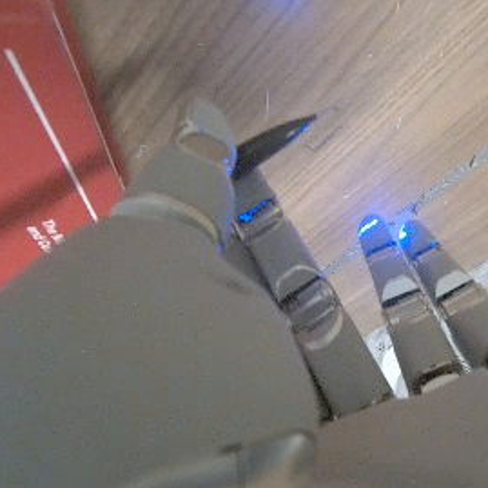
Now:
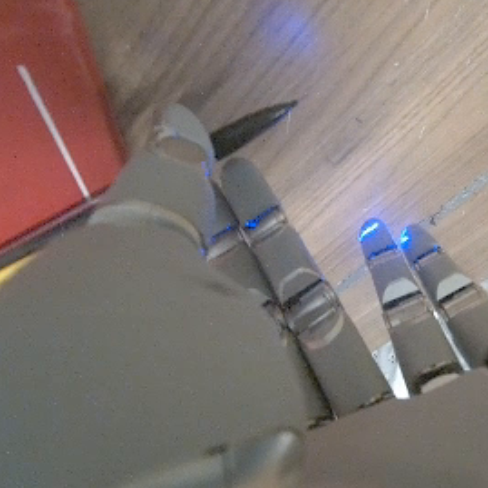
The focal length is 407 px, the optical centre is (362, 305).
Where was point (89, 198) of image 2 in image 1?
[72, 172]
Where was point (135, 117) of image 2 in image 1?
[120, 98]
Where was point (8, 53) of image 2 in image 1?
out of view
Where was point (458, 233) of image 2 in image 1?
[440, 222]
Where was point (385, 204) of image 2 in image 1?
[366, 191]
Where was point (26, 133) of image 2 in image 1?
[13, 111]
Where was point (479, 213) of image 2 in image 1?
[461, 203]
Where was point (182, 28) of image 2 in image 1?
[161, 16]
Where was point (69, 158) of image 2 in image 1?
[54, 136]
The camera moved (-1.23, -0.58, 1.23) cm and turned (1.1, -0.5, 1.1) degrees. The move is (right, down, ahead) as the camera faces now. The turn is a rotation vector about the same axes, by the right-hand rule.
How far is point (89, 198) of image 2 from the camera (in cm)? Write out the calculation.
Match in image 1: (72, 172)
Lens distortion: small, but non-square pixels can throw off triangulation
Depth ~ 13.6 cm
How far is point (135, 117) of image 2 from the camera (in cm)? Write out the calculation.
Match in image 1: (120, 98)
Lens distortion: small, but non-square pixels can throw off triangulation
Depth ~ 15.9 cm
